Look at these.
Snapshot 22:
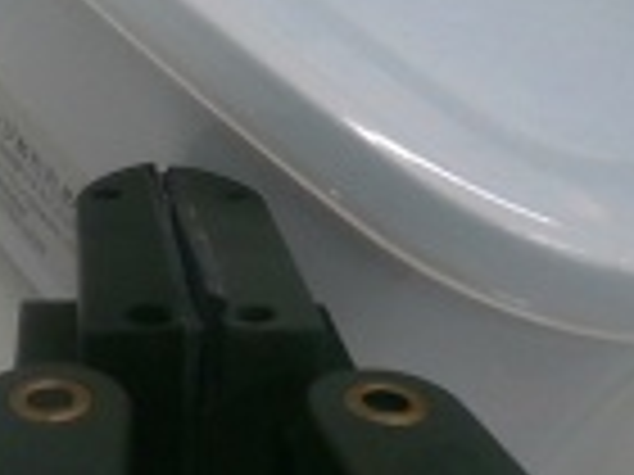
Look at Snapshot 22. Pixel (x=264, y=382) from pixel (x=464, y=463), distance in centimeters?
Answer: 2.1 centimetres.
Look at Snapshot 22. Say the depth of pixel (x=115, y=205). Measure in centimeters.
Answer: 12.2 centimetres.
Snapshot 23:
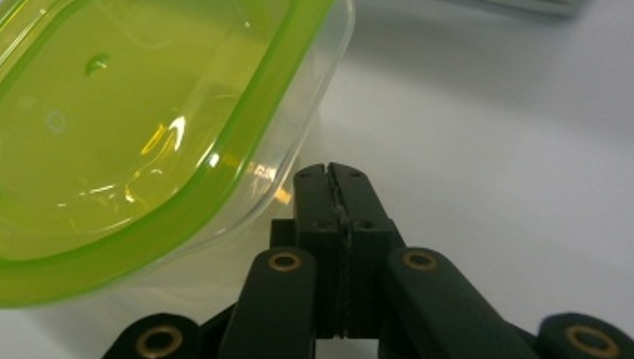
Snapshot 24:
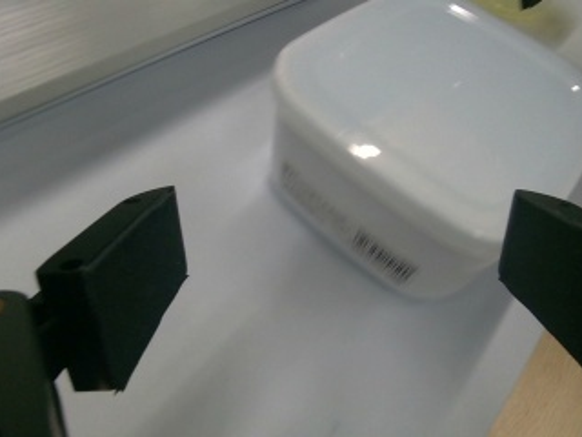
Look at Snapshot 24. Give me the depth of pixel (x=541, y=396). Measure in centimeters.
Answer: 16.3 centimetres.
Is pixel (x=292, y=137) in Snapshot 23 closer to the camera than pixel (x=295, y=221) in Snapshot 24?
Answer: Yes.
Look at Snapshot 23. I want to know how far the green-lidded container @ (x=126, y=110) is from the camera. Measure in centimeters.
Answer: 16.3 centimetres.
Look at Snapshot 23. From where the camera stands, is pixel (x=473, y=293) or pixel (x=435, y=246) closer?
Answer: Pixel (x=473, y=293).
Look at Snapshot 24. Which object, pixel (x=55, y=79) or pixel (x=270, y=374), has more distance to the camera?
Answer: Pixel (x=55, y=79).
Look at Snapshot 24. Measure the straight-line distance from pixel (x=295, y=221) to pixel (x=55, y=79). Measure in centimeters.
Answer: 13.1 centimetres.
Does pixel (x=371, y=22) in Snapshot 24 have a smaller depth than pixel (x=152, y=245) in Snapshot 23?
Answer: No.
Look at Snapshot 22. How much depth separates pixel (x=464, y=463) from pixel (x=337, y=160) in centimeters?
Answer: 7.0 centimetres.
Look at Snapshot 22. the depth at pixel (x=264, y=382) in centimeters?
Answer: 8.8 centimetres.
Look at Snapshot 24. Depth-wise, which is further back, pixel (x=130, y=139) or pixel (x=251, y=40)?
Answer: Pixel (x=251, y=40).
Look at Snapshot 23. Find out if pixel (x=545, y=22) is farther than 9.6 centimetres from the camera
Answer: Yes.
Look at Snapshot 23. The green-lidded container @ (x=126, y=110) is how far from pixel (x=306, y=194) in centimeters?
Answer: 11.1 centimetres.
